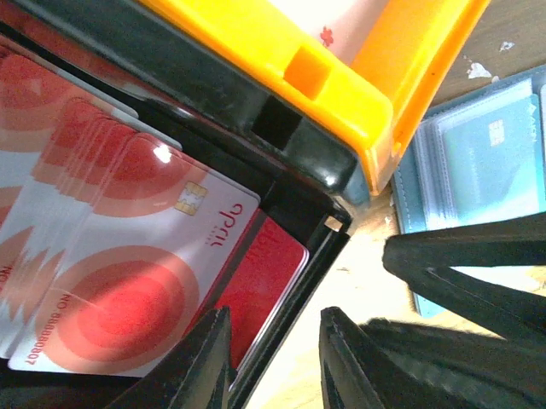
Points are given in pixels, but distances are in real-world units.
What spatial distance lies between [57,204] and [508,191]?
189 mm

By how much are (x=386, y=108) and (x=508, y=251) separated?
0.195ft

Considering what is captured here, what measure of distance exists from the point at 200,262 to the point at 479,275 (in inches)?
6.18

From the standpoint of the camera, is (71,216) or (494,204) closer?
(71,216)

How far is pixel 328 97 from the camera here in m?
0.056

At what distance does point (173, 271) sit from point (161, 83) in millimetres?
80

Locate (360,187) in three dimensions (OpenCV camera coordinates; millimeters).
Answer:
(20, -5, 76)

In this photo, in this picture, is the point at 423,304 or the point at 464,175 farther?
the point at 423,304

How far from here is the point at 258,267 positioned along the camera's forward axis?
0.108 meters

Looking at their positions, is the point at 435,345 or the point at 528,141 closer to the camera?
the point at 435,345

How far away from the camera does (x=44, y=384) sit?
113 mm

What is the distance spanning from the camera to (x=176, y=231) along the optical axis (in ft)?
0.366

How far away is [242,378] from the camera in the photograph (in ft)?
0.386

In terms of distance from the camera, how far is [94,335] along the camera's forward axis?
0.114 metres

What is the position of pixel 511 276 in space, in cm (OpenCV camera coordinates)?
(13.9, 4.0, 19.2)

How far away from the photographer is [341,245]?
0.371 feet

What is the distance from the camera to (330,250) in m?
0.114

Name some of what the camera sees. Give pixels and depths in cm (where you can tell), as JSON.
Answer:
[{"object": "bare table", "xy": [375, 256]}, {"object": "black bin", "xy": [307, 273], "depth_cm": 11.2}, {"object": "credit cards", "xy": [128, 273], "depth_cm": 11.2}, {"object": "card holder", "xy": [486, 153], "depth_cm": 15.1}]
